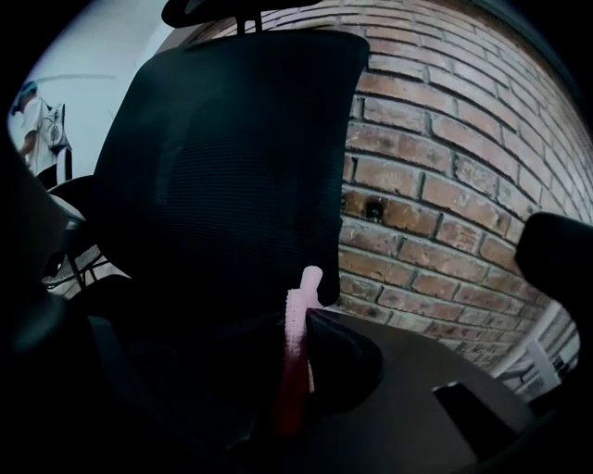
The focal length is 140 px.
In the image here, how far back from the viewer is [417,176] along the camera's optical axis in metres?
0.188

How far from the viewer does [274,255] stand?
142 mm

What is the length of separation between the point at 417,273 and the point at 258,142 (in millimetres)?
346

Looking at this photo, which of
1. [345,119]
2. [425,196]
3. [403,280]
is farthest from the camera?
[403,280]

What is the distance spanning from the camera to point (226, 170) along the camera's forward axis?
0.130 m

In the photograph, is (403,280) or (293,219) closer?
(293,219)

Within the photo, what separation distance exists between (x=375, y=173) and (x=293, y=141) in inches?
6.61

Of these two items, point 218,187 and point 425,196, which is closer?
point 218,187

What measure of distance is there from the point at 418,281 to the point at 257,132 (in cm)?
37.3

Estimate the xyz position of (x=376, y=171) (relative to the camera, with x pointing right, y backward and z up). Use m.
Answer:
(0.136, -0.215, 0.116)

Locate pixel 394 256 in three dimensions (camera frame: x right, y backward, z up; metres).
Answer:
(0.186, -0.243, -0.038)

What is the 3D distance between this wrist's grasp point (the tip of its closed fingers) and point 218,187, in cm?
13.5

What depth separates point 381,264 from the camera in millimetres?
257

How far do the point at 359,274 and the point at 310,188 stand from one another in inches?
9.10

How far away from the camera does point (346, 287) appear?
0.304m

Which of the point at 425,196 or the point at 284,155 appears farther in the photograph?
the point at 425,196

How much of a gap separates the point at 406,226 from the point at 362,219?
0.082m

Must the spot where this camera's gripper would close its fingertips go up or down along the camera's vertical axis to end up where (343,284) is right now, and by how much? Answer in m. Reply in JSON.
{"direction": "down", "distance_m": 0.055}

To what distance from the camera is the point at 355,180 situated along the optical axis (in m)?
0.234

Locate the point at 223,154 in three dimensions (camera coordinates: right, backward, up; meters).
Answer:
(-0.081, -0.127, 0.090)

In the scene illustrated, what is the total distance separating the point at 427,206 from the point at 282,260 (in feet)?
0.861

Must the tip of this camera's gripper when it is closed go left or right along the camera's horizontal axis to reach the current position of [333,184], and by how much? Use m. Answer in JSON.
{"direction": "right", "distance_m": 0.039}

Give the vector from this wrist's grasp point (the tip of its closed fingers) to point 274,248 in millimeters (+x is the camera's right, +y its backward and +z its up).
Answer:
(-18, -34, 42)

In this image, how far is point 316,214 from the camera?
131 mm

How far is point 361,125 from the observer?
0.199 meters

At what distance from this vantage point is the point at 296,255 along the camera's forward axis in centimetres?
14.1

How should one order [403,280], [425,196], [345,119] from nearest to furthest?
[345,119] → [425,196] → [403,280]
